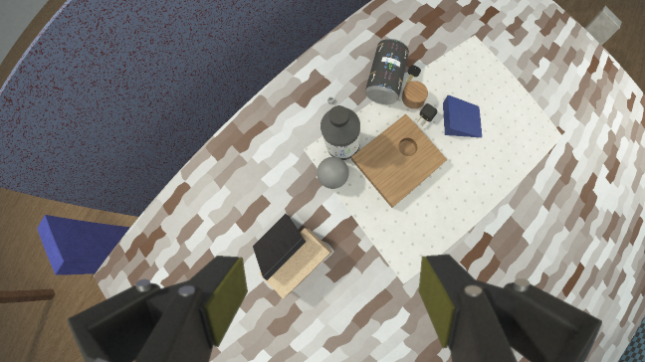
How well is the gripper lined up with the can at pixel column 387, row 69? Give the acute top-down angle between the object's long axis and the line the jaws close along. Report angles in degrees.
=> 74 deg
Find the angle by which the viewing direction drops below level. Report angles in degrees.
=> 77 deg
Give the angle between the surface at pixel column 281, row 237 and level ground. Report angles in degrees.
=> 53 deg
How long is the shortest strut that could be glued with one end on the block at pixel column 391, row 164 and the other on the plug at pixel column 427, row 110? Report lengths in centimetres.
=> 1.1 centimetres
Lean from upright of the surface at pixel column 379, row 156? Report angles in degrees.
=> 90 deg
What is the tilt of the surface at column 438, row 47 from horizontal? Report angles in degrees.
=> 0 deg
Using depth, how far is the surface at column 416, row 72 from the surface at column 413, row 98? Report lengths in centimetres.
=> 8.7 centimetres
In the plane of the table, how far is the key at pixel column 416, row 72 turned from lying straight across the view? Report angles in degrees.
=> 58 deg
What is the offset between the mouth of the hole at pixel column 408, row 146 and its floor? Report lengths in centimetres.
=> 1.7 centimetres
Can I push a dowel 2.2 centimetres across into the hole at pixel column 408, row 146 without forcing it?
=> Yes
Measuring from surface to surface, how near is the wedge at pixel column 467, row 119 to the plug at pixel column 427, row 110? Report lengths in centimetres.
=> 1.7 centimetres
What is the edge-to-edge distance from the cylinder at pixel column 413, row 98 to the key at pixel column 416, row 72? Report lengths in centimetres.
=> 1.1 centimetres
